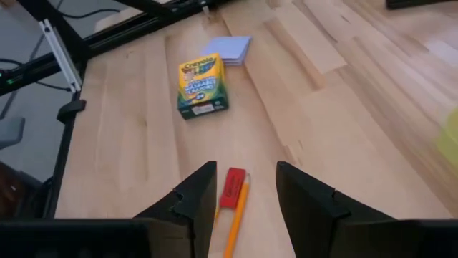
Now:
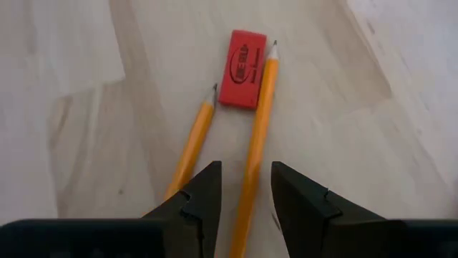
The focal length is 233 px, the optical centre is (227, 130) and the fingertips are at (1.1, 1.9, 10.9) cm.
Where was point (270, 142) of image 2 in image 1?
[242, 224]
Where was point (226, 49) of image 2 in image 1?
[225, 179]
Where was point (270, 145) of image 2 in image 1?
[242, 226]
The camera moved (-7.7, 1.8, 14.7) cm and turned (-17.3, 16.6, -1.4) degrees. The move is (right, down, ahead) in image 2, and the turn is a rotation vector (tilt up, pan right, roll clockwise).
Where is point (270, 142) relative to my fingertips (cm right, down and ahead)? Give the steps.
Same point in image 1: (242, 224)
Lens distortion: small
With the camera's turn undone = (242, 224) rotated by (17.3, -16.6, 1.4) degrees = (173, 149)
Shift in x = 173 − 270 = -97 px
Pixels from centre = 173 − 227 = -54 px
Depth = (focal length × move right − pixels from centre × move ahead) / shift = (233 × (-7.7) − (-54) × 14.7) / (-97) = (-1794.1 − (-793.8)) / (-97) = -1000.3 / (-97) = 10.3 cm
Right of the camera = (x − centre x) × depth / focal length = (270 − 227) × 10.3 / 233 = 1.9 cm
Down from the camera = (y − centre y) × depth / focal length = (142 − 130) × 10.3 / 233 = 0.5 cm
From the fingertips = (right, down, depth) − fingertips = (1.9, 0.5, 10.3) − (1.1, 1.9, 10.9) = (0.8, -1.4, -0.6) cm
Between the fingers? maybe
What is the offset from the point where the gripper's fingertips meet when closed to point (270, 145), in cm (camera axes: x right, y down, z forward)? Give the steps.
Same point in image 1: (242, 226)
Lens distortion: small
With the camera's turn undone = (242, 226) rotated by (17.3, -16.6, 1.4) degrees = (173, 151)
Shift in x = 173 − 270 = -97 px
Pixels from centre = 173 − 227 = -54 px
Depth = (focal length × move right − pixels from centre × move ahead) / shift = (233 × (-7.7) − (-54) × 14.7) / (-97) = (-1794.1 − (-793.8)) / (-97) = -1000.3 / (-97) = 10.3 cm
Right of the camera = (x − centre x) × depth / focal length = (270 − 227) × 10.3 / 233 = 1.9 cm
Down from the camera = (y − centre y) × depth / focal length = (145 − 130) × 10.3 / 233 = 0.7 cm
From the fingertips = (right, down, depth) − fingertips = (1.9, 0.7, 10.3) − (1.1, 1.9, 10.9) = (0.8, -1.2, -0.6) cm
Between the fingers? maybe
